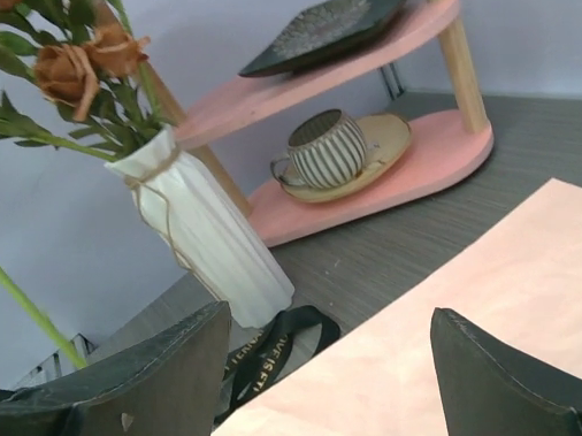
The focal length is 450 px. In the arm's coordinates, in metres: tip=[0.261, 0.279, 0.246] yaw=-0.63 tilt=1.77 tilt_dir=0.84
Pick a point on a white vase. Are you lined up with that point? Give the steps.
White vase: at (180, 199)
Where the gripper would land if lowered straight down: below the picture
Gap right in the picture ≈ -0.173 m
Gap up in the picture ≈ 0.263 m
Picture right, in the arm's axes = (cos(yaw), sin(yaw)) = (cos(-0.63), sin(-0.63)) = (0.808, -0.589)
Picture up, in the arm's axes = (-sin(yaw), cos(yaw)) = (0.589, 0.808)
Move = gap right * picture right + gap up * picture up = -0.173 * (0.808, -0.589) + 0.263 * (0.589, 0.808) = (0.015, 0.314) m
Target = tip + move = (0.261, 0.279) + (0.015, 0.314) = (0.276, 0.593) m
Distance to move = sqrt(0.015^2 + 0.314^2) = 0.314 m
Lined up (within 0.02 m)? 0.314 >= 0.02, so no
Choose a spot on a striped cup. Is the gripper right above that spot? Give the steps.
Striped cup: at (326, 153)
Where the gripper would land if lowered straight down: below the picture
Gap right in the picture ≈ -0.060 m
Gap up in the picture ≈ 0.414 m
Picture right, in the arm's axes = (cos(yaw), sin(yaw)) = (cos(-0.63), sin(-0.63)) = (0.808, -0.589)
Picture up, in the arm's axes = (-sin(yaw), cos(yaw)) = (0.589, 0.808)
Move = gap right * picture right + gap up * picture up = -0.060 * (0.808, -0.589) + 0.414 * (0.589, 0.808) = (0.195, 0.370) m
Target = tip + move = (0.261, 0.279) + (0.195, 0.370) = (0.456, 0.649) m
Distance to move = sqrt(0.195^2 + 0.370^2) = 0.418 m
Lined up (within 0.02 m)? 0.418 >= 0.02, so no
